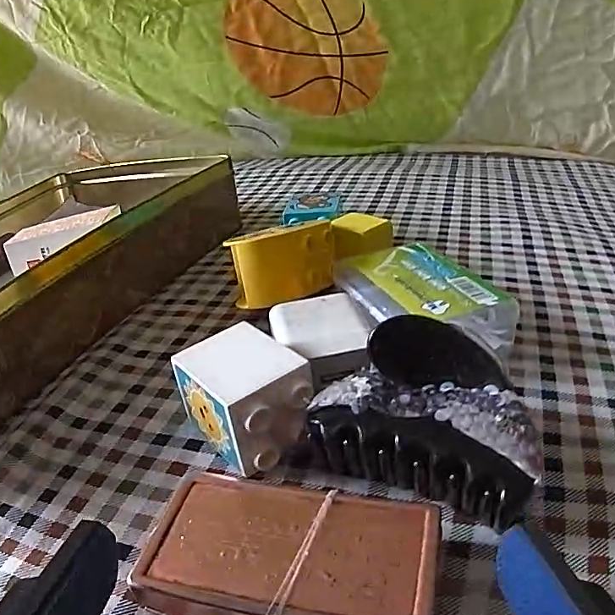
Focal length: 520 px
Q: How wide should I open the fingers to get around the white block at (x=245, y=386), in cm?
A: Roughly 4.1 cm
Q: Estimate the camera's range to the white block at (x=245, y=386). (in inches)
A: Roughly 6.1 in
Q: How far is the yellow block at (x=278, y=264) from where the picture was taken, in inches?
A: Roughly 8.9 in
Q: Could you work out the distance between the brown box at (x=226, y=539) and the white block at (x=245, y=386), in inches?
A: Roughly 1.9 in
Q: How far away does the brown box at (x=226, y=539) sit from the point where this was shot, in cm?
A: Roughly 12.7 cm
